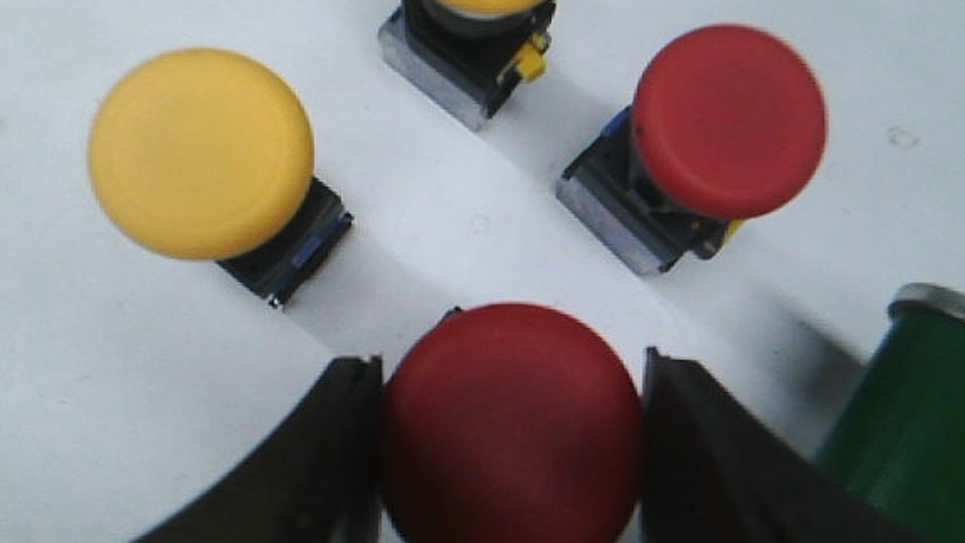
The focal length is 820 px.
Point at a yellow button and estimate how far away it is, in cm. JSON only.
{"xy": [200, 137], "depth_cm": 14.5}
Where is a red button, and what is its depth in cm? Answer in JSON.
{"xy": [515, 417], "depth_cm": 11.8}
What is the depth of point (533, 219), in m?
0.228
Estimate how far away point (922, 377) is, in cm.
16.1
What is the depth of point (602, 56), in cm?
23.9
